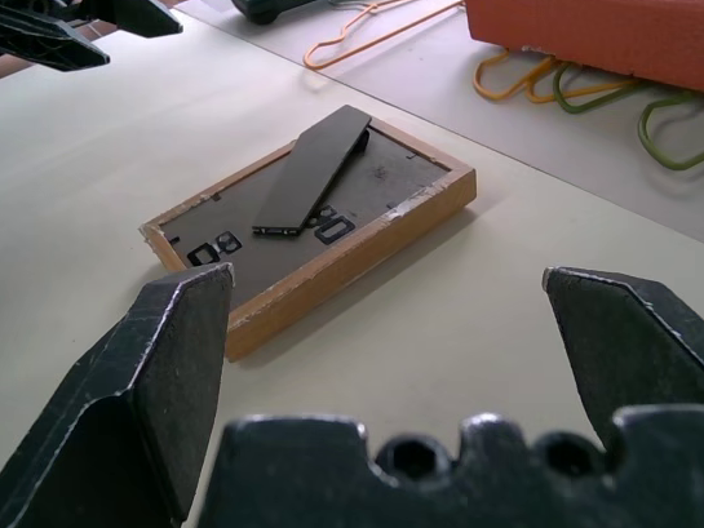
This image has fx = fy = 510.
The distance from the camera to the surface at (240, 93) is 0.482 metres.
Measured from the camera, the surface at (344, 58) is 0.483 metres away.
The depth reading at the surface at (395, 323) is 0.241 metres.
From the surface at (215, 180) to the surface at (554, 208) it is 0.237 metres.
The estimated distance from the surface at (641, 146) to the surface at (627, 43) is 0.067 metres.
